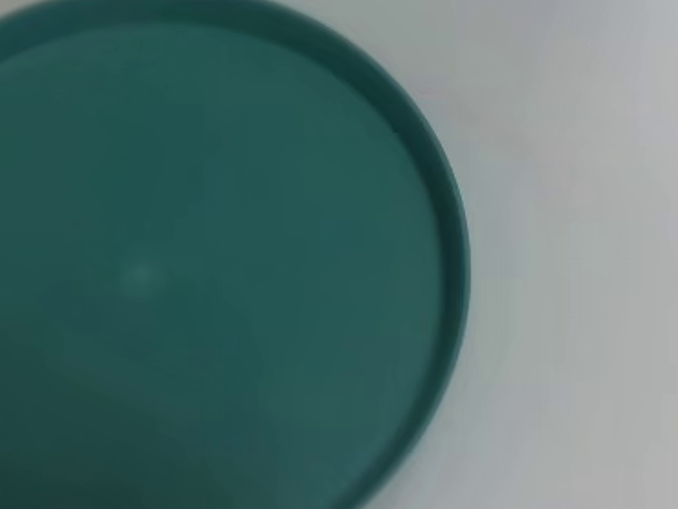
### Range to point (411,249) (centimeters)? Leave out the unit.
38.8

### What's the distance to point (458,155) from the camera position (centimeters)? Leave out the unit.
41.3

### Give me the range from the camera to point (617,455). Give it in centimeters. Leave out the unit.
36.1

